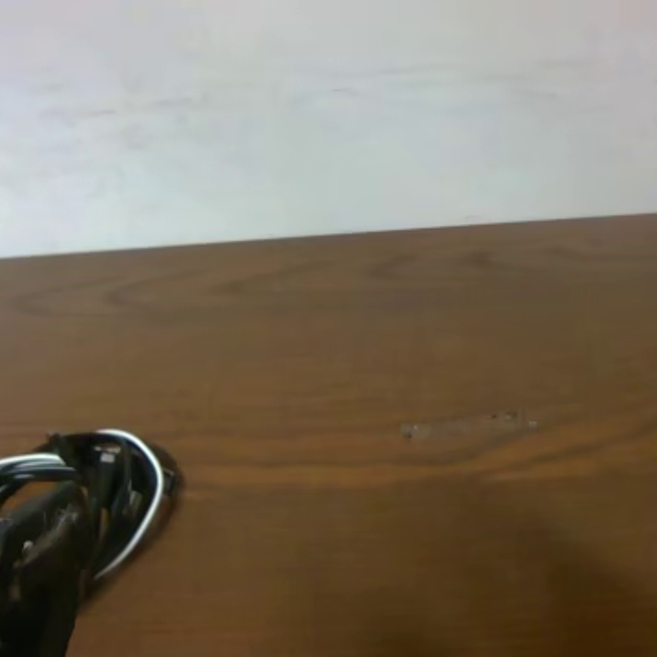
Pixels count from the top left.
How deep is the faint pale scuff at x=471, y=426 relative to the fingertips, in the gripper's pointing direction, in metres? 0.23 m
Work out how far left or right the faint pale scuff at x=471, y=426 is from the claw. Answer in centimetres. right: 6 cm
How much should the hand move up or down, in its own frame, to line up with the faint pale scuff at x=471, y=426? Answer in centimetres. down: 13 cm
